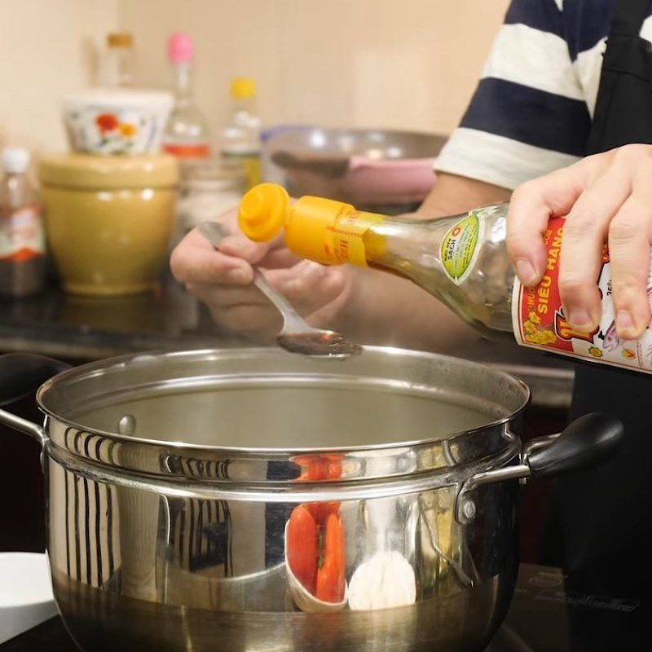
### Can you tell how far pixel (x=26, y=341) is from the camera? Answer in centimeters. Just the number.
169.0

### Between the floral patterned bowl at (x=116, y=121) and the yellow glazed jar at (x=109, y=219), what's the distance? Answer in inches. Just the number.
4.2

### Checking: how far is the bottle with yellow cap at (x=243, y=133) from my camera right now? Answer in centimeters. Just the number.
199.7

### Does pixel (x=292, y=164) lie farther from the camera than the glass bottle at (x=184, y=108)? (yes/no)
No

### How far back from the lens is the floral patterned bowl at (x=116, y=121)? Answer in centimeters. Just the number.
180.2

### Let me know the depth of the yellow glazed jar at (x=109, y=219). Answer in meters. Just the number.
1.807

